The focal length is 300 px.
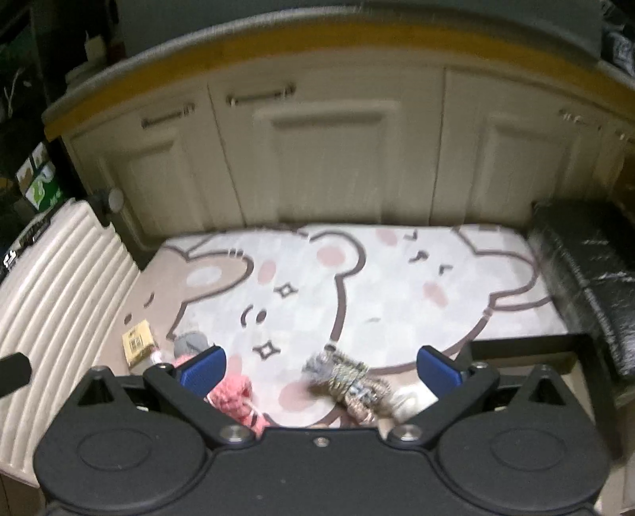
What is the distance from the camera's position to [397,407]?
0.262 metres

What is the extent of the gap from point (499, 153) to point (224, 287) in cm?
51.2

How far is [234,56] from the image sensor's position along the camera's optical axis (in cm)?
27.5

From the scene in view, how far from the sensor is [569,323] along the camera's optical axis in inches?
11.65

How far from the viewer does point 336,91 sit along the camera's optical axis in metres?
0.345

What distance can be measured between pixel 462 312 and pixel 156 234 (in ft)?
1.717

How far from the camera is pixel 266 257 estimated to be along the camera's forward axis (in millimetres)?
455

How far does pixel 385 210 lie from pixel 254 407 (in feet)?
1.234

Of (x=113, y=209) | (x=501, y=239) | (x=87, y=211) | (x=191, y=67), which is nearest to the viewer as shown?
(x=191, y=67)

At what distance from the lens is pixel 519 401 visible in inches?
2.40

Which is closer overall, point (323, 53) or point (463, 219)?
point (323, 53)

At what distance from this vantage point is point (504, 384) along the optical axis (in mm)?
75

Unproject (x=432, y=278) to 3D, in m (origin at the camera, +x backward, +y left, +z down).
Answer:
(-0.418, -0.160, 0.004)

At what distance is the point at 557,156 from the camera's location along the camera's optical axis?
1.373 ft

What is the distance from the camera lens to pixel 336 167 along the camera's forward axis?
43.2 cm

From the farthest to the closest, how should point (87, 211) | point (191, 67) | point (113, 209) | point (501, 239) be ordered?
1. point (501, 239)
2. point (113, 209)
3. point (87, 211)
4. point (191, 67)

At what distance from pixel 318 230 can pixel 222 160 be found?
19.5cm

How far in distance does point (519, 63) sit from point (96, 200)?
0.710 metres

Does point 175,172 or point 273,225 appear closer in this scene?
point 175,172

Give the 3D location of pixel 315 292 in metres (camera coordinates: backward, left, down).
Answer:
(-0.405, 0.012, 0.023)

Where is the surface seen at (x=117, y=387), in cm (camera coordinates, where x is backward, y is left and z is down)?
(-6.4, 5.9, 3.2)

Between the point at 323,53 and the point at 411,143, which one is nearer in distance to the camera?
the point at 323,53

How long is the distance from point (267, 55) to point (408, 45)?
7.08 inches
